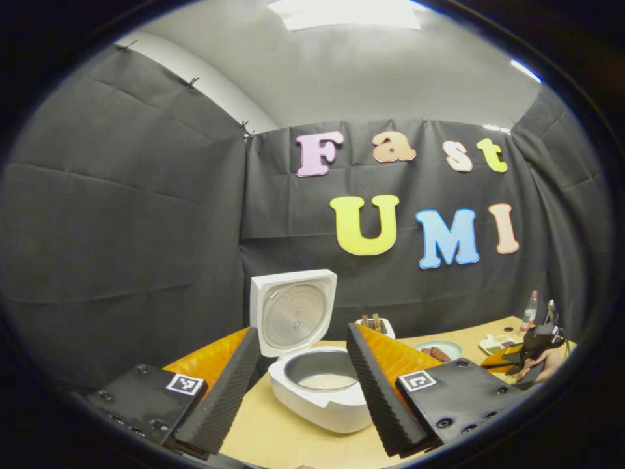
the white rice cooker at 318,391 camera distance: 35.6 cm
real distance the white rice cooker at 318,391 to the surface at 454,286: 88.9 cm
the surface at 291,160 observed depth: 125.9 cm
deeper object, the surface at 275,248 vs the surface at 392,302: the surface at 275,248
